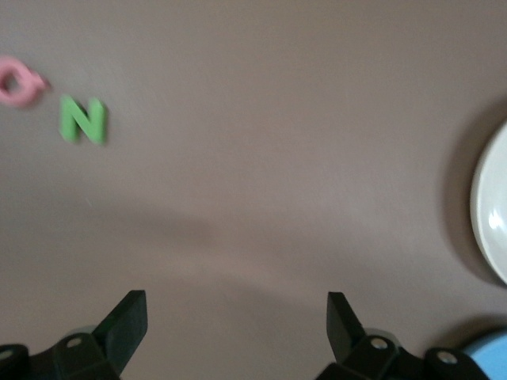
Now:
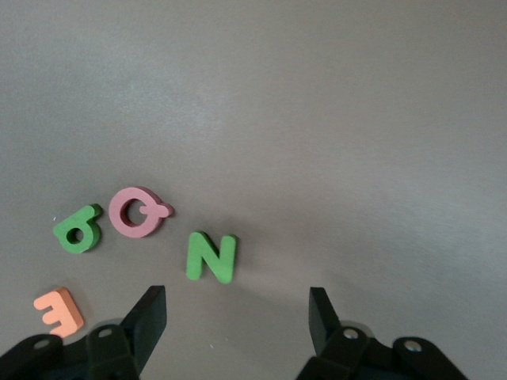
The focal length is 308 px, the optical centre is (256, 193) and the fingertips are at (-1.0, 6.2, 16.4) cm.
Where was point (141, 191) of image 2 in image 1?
[16, 63]
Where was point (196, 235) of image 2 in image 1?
[69, 103]
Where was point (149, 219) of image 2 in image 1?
[25, 88]
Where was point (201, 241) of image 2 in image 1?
[74, 108]
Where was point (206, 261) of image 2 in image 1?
[79, 125]
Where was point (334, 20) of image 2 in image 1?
out of view
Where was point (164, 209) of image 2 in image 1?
[39, 80]
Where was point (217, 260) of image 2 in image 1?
[89, 124]
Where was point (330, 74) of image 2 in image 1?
out of view
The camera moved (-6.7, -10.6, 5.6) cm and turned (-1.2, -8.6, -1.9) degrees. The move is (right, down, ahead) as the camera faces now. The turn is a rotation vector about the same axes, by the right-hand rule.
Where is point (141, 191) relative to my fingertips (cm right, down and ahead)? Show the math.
Match in image 1: (16, 63)
Lens distortion: small
With the camera's turn undone = (16, 63) rotated by (1.2, 8.6, 1.9) degrees = (85, 62)
Disparity in y = 62 - 191 = -129 px
Pixels from centre = 62 - 193 = -131 px
Depth = (focal length × move down - pixels from centre × move ahead) / disparity = (308 × (-10.6) - (-131) × 5.6) / (-129) = (-3264.8 - (-733.6)) / (-129) = -2531.2 / (-129) = 19.6 cm
Right of the camera = (x - centre x) × depth / focal length = (141 - 256) × 19.6 / 308 = -7.3 cm
Down from the camera = (y - centre y) × depth / focal length = (191 - 193) × 19.6 / 308 = -0.1 cm
From the fingertips = (right, down, depth) - fingertips = (-7.3, -0.1, 19.6) - (-1.0, 6.2, 16.4) = (-6.3, -6.3, 3.2) cm
Between the fingers? no
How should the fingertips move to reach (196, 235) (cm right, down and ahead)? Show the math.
Match in image 1: (69, 103)
Lens distortion: small
With the camera's turn undone = (69, 103) rotated by (1.2, 8.6, 1.9) degrees = (129, 98)
Disparity in y = 98 - 235 = -137 px
Pixels from centre = 98 - 193 = -95 px
Depth = (focal length × move down - pixels from centre × move ahead) / disparity = (308 × (-10.6) - (-95) × 5.6) / (-137) = (-3264.8 - (-532)) / (-137) = -2732.8 / (-137) = 19.9 cm
Right of the camera = (x - centre x) × depth / focal length = (196 - 256) × 19.9 / 308 = -3.9 cm
Down from the camera = (y - centre y) × depth / focal length = (235 - 193) × 19.9 / 308 = 2.7 cm
From the fingertips = (right, down, depth) - fingertips = (-3.9, 2.7, 19.9) - (-1.0, 6.2, 16.4) = (-2.9, -3.5, 3.5) cm
Between the fingers? no
